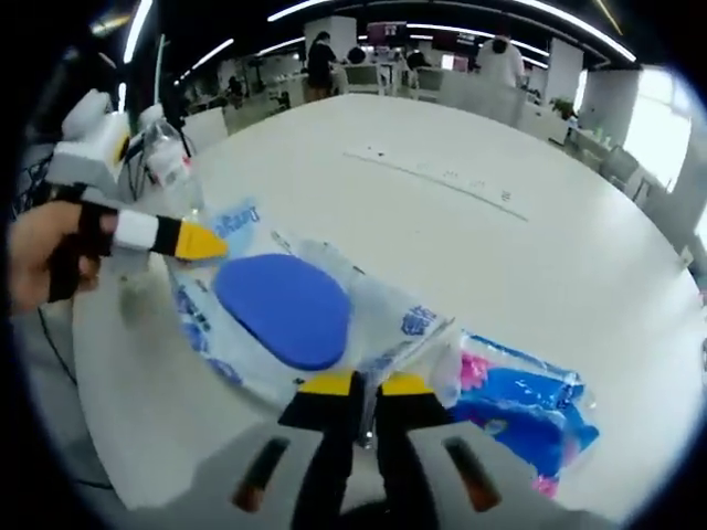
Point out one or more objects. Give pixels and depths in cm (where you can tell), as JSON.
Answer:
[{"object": "white table", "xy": [464, 232], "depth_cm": 22.3}, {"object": "clear plastic bag", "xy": [370, 315]}]

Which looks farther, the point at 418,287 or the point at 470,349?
the point at 418,287

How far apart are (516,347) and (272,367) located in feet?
0.585

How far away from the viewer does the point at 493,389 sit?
4.83 inches

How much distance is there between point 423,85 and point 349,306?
8.426ft

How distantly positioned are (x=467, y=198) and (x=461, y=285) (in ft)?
0.457

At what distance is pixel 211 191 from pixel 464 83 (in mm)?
1169

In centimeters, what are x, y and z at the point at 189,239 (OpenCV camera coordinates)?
(-13.8, -2.3, 14.4)

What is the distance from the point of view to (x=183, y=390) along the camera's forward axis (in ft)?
0.405

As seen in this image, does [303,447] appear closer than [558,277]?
Yes

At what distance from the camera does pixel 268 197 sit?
0.896 feet

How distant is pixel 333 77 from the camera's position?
8.000ft

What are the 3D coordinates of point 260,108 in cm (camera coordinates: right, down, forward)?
(-227.1, -350.0, 380.1)

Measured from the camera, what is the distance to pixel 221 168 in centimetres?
36.1

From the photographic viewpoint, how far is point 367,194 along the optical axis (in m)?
0.265

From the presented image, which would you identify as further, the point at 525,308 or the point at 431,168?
the point at 431,168

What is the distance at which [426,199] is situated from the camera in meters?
0.259

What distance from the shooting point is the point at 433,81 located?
1.674 m
